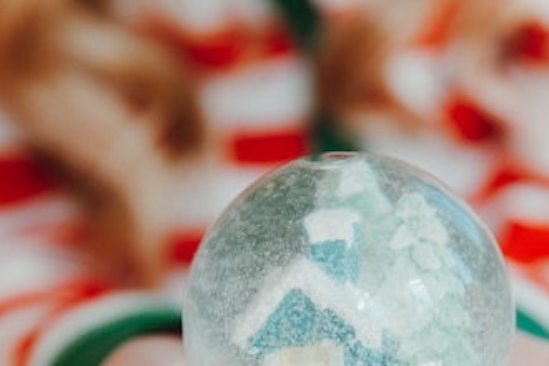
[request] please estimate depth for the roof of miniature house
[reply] ~36.8 cm.
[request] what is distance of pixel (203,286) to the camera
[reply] ~38.3 cm.
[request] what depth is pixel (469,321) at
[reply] ~37.8 cm.
